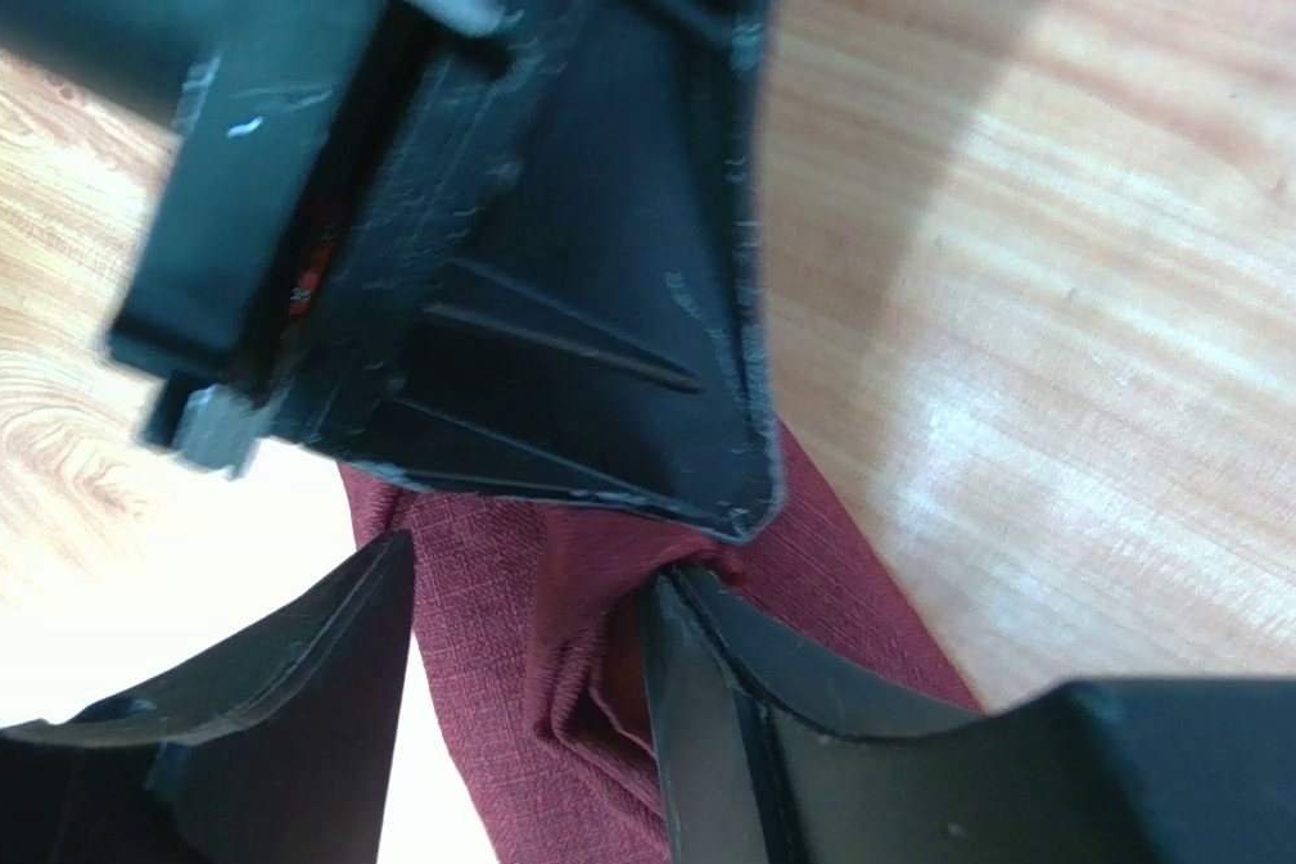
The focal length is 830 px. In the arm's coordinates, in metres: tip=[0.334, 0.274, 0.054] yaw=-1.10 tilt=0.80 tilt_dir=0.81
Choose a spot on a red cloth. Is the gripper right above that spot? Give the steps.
Red cloth: at (528, 569)
Spot straight below the gripper: (545, 538)
Gap right in the picture ≈ -0.007 m
Gap up in the picture ≈ -0.009 m
Picture right, in the arm's axes = (cos(yaw), sin(yaw)) = (cos(-1.10), sin(-1.10)) = (0.454, -0.891)
Picture up, in the arm's axes = (-sin(yaw), cos(yaw)) = (0.891, 0.454)
Move = gap right × picture right + gap up × picture up = -0.007 × (0.454, -0.891) + (-0.009) × (0.891, 0.454) = (-0.011, 0.002) m
Target = tip + move = (0.334, 0.274) + (-0.011, 0.002) = (0.323, 0.276) m
Distance to move = √((-0.011)² + 0.002²) = 0.011 m
Lined up (within 0.02 m)? 0.011 < 0.02, so yes
